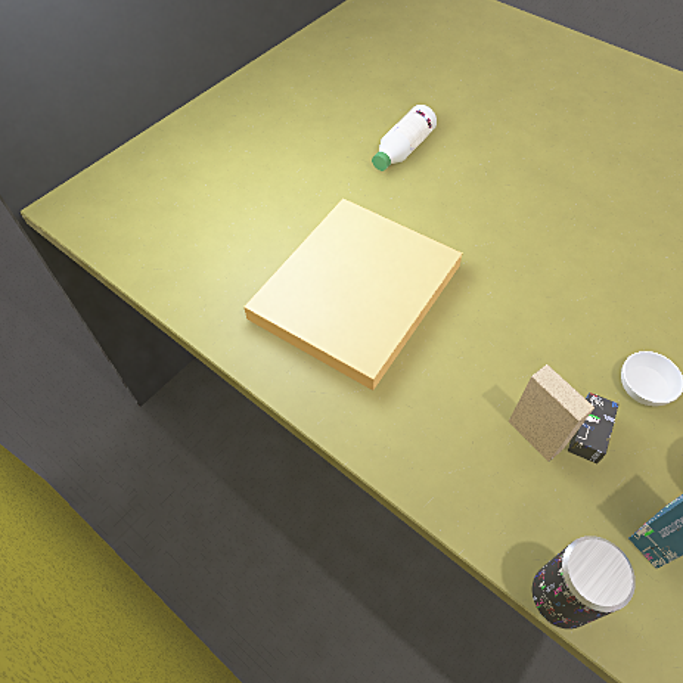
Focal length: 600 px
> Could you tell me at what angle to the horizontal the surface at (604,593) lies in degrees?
0 degrees
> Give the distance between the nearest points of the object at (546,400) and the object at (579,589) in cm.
12 centimetres
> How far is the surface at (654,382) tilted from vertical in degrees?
90 degrees
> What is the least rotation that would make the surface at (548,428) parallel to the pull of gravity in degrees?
0 degrees
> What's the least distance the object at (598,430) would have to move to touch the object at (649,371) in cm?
3 centimetres
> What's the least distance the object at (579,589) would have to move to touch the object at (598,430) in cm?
13 centimetres
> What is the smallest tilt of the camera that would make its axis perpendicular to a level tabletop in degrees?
32 degrees
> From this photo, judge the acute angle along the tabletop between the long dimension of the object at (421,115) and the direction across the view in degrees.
54 degrees
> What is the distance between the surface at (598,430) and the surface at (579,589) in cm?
23 centimetres
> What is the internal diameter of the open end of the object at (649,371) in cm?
7 centimetres
